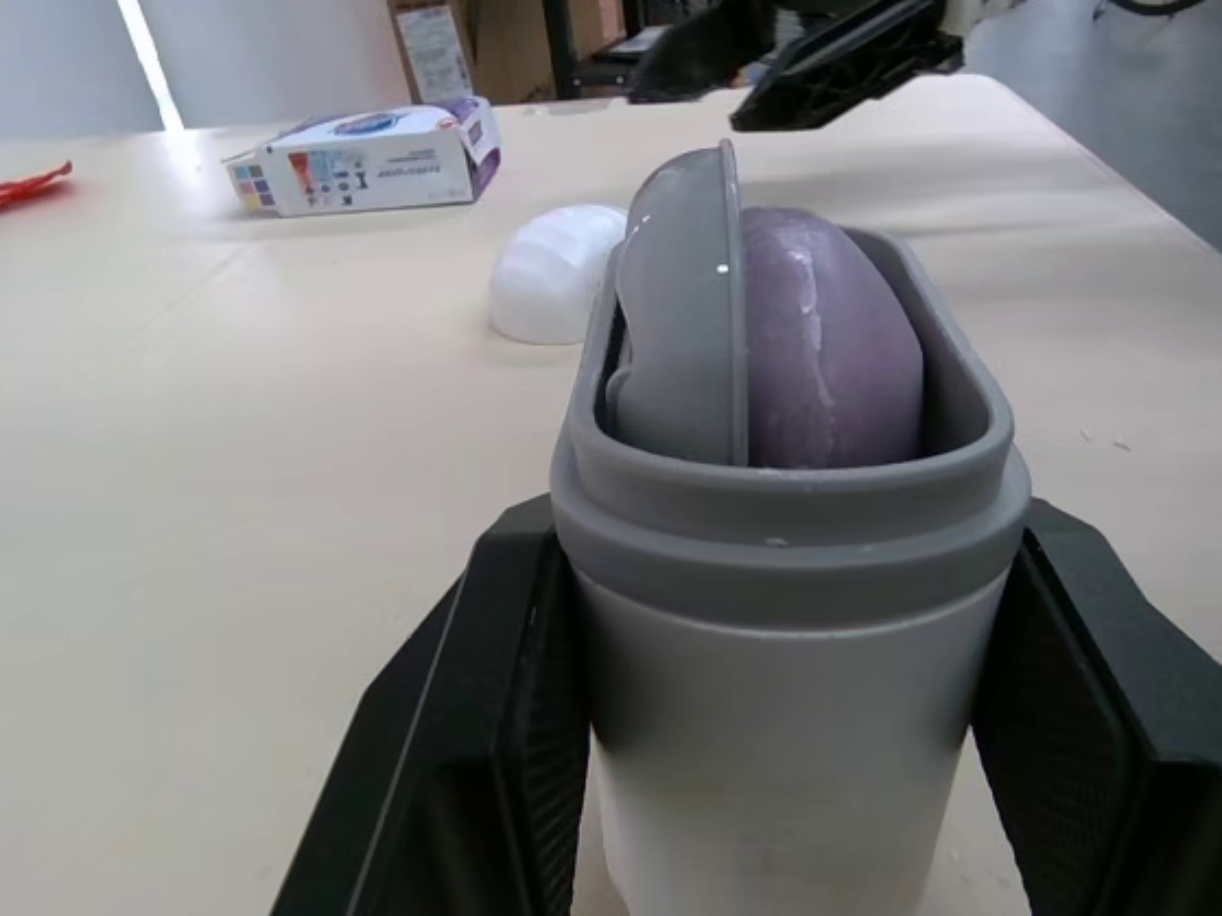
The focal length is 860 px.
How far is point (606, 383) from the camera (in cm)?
7.7
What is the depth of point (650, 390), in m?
0.073
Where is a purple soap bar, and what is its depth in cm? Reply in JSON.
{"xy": [833, 344], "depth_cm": 7.3}
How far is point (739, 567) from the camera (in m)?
0.064
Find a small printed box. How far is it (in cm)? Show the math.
Location: (407, 156)
Edge pixels: (235, 184), (499, 144)
Span in the image = √((499 − 235)² + (184 − 144)²) = 267 px
Actual span ≈ 12.9 cm
Depth = focal length × actual span / span in the image = 860 × 12.9 / 267 = 41.6 cm
